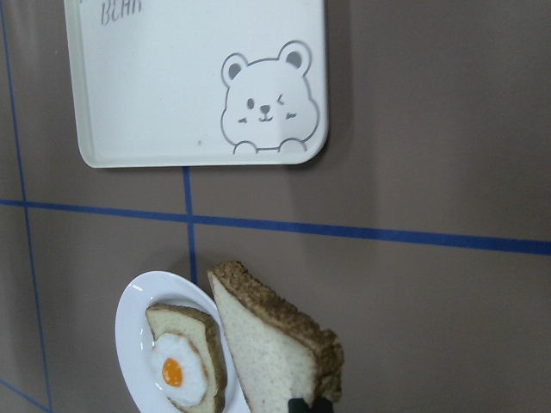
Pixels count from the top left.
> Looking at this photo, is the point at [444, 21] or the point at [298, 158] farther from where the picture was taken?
point at [298, 158]
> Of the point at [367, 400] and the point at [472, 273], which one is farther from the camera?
point at [367, 400]
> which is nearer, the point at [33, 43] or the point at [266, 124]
point at [266, 124]
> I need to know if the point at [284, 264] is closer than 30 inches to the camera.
Yes
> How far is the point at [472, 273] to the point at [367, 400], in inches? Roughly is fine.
6
